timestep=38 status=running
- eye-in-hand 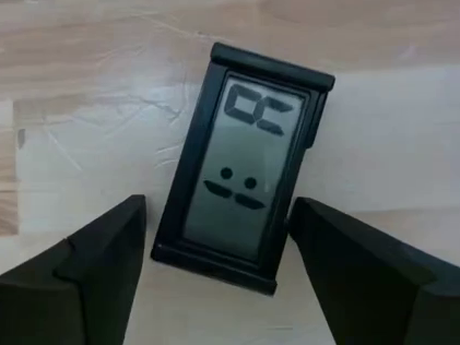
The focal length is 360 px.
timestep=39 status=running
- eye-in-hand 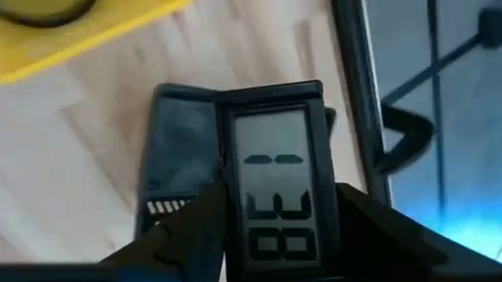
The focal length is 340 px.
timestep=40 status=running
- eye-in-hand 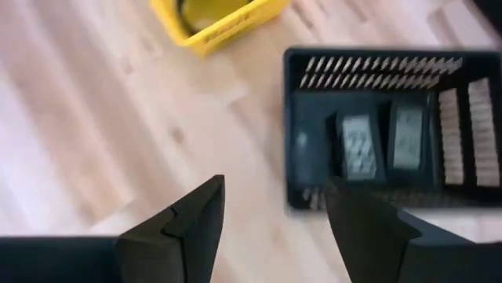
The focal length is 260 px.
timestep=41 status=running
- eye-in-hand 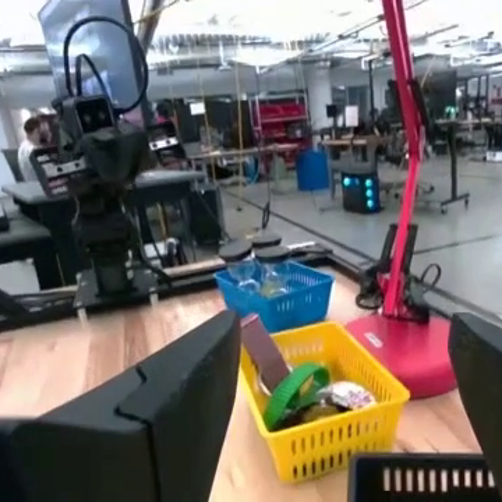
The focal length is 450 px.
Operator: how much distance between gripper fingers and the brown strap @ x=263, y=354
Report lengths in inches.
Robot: 12.9
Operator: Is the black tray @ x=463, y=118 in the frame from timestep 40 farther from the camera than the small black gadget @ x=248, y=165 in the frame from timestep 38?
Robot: Yes
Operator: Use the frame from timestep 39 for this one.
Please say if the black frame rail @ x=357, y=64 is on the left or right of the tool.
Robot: right
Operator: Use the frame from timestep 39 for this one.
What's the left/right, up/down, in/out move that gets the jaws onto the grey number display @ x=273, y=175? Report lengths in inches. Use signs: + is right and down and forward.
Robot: -0.1, -0.5, -0.3
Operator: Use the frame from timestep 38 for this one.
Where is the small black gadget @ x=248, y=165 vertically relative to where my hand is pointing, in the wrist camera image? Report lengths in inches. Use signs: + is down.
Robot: -0.7
